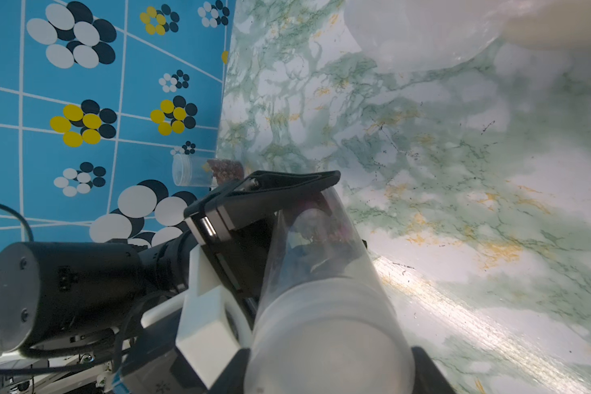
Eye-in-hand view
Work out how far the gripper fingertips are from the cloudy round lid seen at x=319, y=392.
0.5 in
